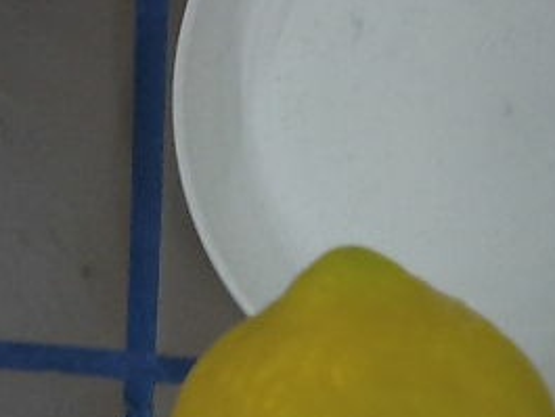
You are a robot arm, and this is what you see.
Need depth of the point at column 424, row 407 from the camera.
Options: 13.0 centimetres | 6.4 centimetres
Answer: 13.0 centimetres
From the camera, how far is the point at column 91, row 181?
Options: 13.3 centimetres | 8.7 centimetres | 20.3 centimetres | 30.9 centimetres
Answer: 30.9 centimetres
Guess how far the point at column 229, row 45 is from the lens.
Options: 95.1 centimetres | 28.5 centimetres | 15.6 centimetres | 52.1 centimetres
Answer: 28.5 centimetres
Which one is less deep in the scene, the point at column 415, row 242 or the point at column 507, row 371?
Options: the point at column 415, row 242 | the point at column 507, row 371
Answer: the point at column 507, row 371
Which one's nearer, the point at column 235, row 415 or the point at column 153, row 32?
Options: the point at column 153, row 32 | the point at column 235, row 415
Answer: the point at column 235, row 415
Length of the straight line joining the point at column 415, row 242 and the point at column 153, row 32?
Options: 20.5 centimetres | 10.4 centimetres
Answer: 10.4 centimetres
